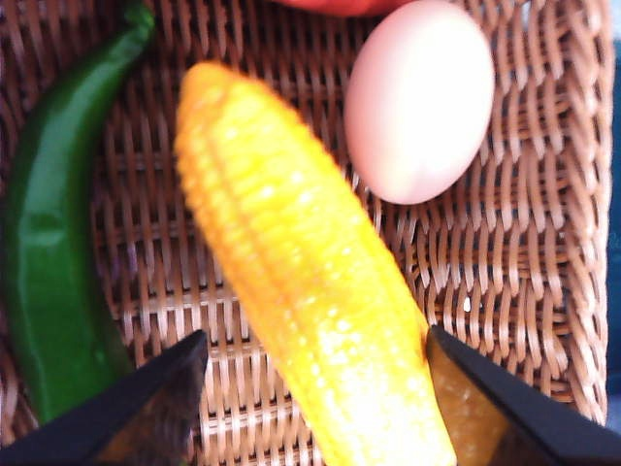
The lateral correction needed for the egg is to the right.
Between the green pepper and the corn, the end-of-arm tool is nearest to the corn.
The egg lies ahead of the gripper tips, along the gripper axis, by 2.8 cm.
